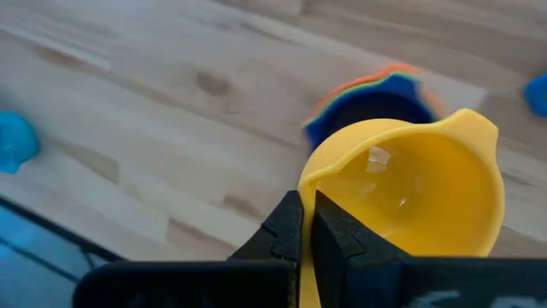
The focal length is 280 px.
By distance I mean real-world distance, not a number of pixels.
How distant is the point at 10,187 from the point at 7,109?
11.6 centimetres

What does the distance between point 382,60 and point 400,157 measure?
102 mm

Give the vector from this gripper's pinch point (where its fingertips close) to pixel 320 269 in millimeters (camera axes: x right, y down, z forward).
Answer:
(2, 15, -28)

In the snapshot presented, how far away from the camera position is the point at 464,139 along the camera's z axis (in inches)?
3.87

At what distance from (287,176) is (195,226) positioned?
0.127m

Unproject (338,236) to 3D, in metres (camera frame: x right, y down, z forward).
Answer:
(0.015, 0.020, 0.068)

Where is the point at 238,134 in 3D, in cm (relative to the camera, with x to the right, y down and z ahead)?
(-3.6, -1.9, 25.5)

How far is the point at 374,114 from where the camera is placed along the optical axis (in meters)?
0.164

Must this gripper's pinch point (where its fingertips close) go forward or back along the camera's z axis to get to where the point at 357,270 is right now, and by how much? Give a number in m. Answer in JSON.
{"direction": "back", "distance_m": 0.055}

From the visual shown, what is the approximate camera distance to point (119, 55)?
26.4cm

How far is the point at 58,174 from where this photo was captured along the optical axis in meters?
0.339

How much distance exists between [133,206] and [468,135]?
1.090 feet

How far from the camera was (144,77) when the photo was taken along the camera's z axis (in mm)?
264

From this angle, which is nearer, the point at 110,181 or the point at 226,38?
the point at 226,38

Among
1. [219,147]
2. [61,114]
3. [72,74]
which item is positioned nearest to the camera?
[219,147]

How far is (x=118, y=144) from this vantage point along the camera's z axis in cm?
29.8

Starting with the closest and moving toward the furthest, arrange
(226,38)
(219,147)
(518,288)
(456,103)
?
(518,288) < (456,103) < (226,38) < (219,147)

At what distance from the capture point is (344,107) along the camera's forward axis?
0.167 meters

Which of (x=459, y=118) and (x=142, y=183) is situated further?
(x=142, y=183)

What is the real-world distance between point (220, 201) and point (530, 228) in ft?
0.869

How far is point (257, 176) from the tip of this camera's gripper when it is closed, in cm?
15.8

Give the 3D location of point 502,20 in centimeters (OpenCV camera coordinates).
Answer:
(14.5, -8.7, 17.8)

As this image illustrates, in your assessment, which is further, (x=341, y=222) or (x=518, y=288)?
(x=341, y=222)

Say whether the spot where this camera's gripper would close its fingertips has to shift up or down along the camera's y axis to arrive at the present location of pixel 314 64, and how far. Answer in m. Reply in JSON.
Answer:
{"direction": "up", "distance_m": 0.090}

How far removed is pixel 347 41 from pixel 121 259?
0.371 metres

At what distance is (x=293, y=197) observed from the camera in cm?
9.7

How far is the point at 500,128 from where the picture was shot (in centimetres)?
19.7
